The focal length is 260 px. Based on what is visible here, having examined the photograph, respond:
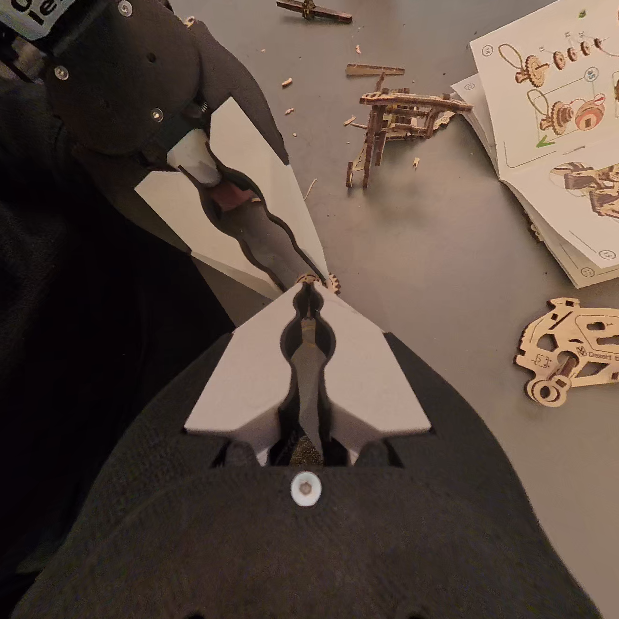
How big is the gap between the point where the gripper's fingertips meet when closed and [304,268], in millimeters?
57

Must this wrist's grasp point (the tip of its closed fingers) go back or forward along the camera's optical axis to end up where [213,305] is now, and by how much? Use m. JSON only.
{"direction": "forward", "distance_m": 0.081}

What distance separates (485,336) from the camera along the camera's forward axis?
0.524ft

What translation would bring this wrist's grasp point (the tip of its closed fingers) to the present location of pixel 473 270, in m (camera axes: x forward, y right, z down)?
(0.019, 0.108, -0.011)

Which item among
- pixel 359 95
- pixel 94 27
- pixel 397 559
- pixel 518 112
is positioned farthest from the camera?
pixel 359 95

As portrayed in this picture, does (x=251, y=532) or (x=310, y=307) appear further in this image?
(x=310, y=307)

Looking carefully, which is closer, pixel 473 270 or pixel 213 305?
pixel 473 270

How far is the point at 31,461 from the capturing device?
171 mm

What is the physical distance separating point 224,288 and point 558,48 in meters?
0.276

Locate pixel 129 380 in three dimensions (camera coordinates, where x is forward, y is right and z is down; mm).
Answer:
(235, -163, 64)

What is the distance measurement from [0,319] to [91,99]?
128 mm

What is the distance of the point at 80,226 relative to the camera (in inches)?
8.47

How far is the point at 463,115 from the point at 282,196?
0.167 metres

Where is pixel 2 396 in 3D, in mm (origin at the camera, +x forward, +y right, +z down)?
(146, -172, 49)

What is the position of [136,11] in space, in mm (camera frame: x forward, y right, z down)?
(115, -77, -132)

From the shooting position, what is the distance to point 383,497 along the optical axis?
4.8 cm

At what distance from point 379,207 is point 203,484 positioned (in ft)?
0.667

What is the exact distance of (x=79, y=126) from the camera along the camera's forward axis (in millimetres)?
121

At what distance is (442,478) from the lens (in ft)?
0.180

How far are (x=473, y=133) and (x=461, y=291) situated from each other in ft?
0.411

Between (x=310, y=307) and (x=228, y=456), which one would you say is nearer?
(x=228, y=456)

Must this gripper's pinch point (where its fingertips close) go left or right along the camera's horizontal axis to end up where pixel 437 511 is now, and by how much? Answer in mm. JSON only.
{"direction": "right", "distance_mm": 22}

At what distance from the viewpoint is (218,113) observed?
128 millimetres

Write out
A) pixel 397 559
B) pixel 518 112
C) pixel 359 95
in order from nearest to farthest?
1. pixel 397 559
2. pixel 518 112
3. pixel 359 95

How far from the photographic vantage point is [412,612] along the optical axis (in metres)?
0.037

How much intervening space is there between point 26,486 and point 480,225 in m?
0.351

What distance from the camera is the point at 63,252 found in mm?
188
